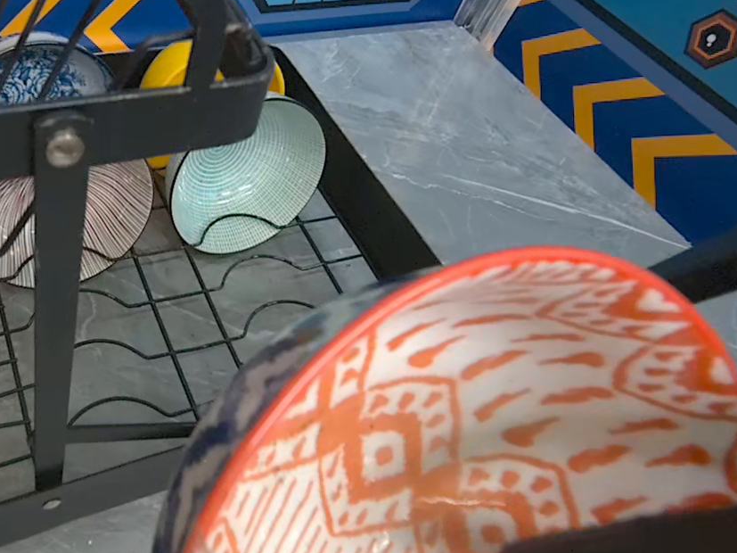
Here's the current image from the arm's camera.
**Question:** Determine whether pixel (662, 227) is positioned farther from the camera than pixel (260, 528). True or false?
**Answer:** true

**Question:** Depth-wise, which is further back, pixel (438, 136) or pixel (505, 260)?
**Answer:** pixel (438, 136)

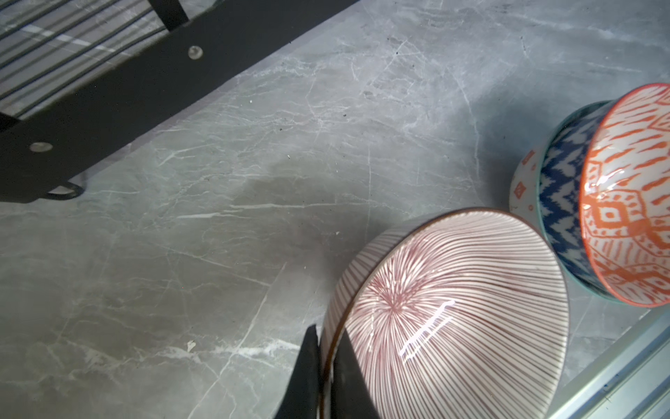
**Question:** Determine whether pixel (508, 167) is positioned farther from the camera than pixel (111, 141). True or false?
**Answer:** true

